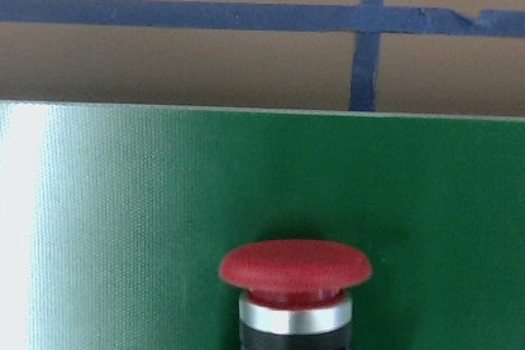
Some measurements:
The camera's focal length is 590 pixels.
object length the red button near <301, 274> - 40 millimetres.
depth of the red button near <301, 274> - 151 millimetres.
